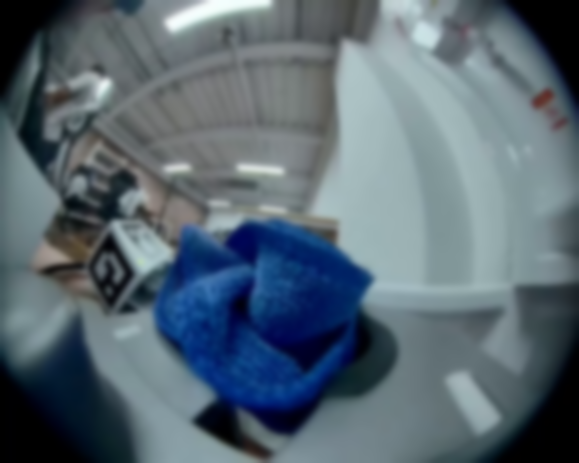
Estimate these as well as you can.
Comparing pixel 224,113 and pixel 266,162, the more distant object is pixel 266,162.
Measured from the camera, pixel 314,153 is 2.9 meters away.
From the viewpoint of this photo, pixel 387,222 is 0.3 meters away.
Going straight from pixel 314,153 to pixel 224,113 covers 2.1 meters.
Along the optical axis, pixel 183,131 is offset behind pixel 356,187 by 1.9 meters.
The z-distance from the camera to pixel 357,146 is 0.6 meters.
